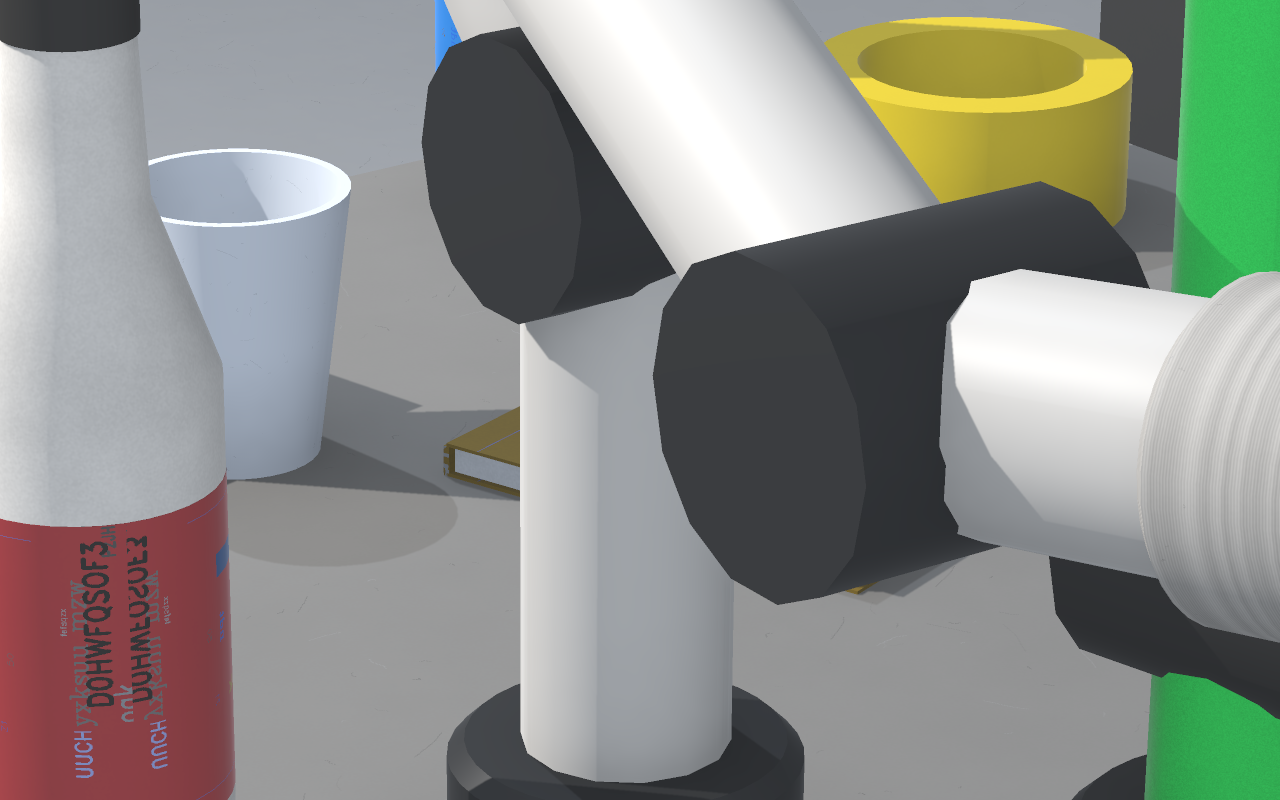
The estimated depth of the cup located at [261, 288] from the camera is 120.4 centimetres.
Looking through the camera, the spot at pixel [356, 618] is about 114.5 centimetres away.
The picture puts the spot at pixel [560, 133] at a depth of 90.8 centimetres.
